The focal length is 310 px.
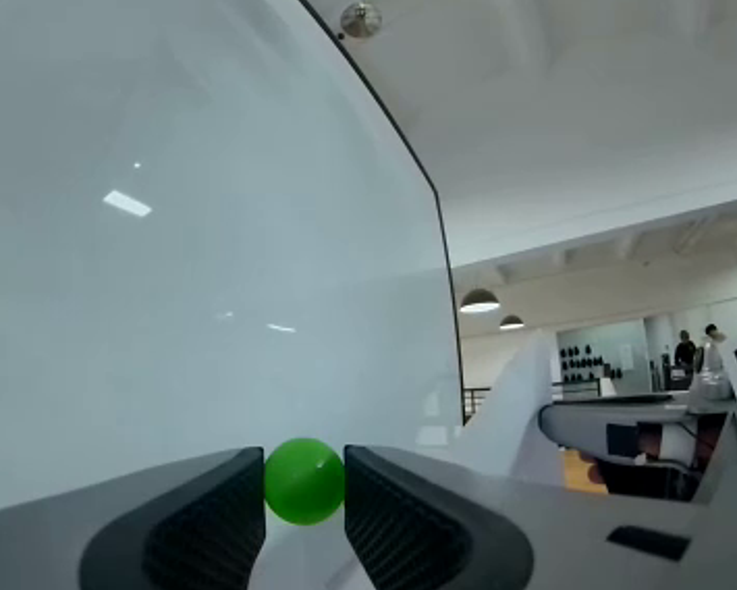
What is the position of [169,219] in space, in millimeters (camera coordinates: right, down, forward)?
(-83, -32, 113)

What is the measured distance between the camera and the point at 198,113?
0.135m

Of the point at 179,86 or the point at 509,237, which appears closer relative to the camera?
the point at 179,86

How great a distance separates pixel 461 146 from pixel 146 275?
2981mm

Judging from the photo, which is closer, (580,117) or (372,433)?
(372,433)

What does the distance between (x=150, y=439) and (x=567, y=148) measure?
3224mm

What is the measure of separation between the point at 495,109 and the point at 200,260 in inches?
113.68

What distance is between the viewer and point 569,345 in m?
4.282

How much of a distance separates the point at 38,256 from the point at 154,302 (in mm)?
45

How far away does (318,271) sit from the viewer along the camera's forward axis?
0.210m

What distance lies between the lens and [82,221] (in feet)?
0.260

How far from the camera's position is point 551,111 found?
2259mm

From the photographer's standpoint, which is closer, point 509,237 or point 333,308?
point 333,308

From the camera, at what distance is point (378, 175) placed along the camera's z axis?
1.230ft

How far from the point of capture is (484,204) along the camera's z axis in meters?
2.786

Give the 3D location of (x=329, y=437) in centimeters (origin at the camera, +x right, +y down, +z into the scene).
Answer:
(-2.3, 9.1, 18.8)

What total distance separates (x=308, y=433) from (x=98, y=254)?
14.1cm

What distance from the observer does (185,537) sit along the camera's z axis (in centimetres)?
5.7

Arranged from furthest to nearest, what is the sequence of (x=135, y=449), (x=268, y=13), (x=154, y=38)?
(x=268, y=13), (x=154, y=38), (x=135, y=449)

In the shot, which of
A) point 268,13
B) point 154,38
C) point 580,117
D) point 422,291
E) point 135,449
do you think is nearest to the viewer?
point 135,449

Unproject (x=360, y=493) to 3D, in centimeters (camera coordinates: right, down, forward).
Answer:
(-0.1, 7.1, 10.1)

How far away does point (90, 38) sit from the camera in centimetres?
7.9

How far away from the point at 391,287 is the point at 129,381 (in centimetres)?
26.9
